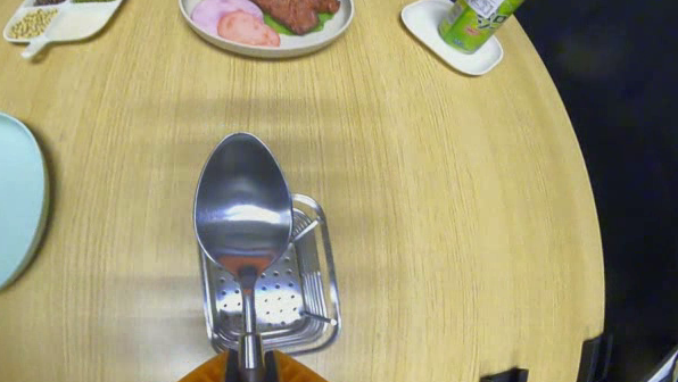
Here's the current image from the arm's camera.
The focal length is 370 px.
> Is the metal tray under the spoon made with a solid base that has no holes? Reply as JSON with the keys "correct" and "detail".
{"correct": false, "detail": "The base of the metal tray has many small round holes."}
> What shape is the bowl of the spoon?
It is an oval that narrows to a rounded point at the tip.
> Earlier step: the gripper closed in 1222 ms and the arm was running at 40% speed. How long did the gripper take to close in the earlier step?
1222 ms
> Guess how far the spoon @ <242, 210> is from the lens. Give it in inches. Round it. Tell me briefly.
Looks like 6 inches.
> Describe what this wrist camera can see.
A light wood table is set with several dishes, including a plate of food, a divided dish and a pale blue plate. A metal spoon is in the foreground above a perforated metal tray. A green can stands on a small white tray near the table's edge.
